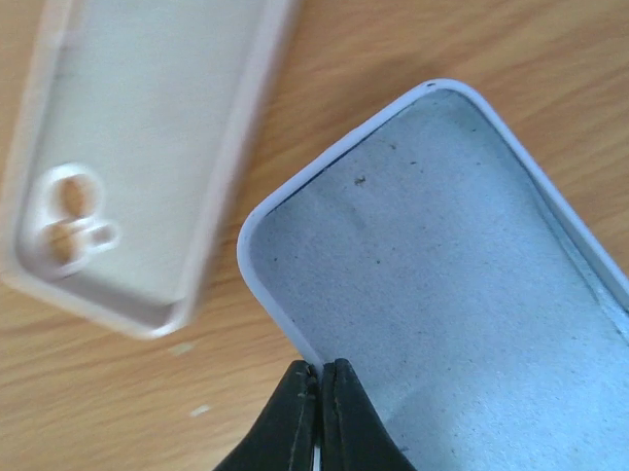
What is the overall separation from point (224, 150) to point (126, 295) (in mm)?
65

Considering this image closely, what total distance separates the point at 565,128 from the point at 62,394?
20.3 cm

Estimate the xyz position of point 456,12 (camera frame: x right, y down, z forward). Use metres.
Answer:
(0.044, -0.070, 0.125)

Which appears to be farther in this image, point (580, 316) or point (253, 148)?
point (253, 148)

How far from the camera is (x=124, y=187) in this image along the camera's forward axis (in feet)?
0.48

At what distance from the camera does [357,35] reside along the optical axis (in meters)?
0.13

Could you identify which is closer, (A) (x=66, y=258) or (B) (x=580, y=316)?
(B) (x=580, y=316)

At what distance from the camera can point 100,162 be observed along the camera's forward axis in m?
0.15

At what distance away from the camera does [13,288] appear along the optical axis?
161mm

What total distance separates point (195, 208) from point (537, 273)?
10.8 cm

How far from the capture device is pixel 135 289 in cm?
14.6

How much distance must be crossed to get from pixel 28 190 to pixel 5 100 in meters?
0.04

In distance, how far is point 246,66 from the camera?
13.5 centimetres

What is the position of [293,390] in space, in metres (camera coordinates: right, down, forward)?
(-0.004, 0.028, 0.073)

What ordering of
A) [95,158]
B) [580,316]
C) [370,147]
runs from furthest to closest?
1. [95,158]
2. [370,147]
3. [580,316]

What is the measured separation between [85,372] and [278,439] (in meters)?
0.13

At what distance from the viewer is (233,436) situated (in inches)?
5.68

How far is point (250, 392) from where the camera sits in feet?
0.47

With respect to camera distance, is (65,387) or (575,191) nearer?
(575,191)

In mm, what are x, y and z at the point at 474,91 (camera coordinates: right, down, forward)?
(48, -43, 120)

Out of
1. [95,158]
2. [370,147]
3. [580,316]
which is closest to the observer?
[580,316]

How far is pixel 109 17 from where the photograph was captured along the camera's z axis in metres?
0.14

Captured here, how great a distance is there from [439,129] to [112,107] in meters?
0.11
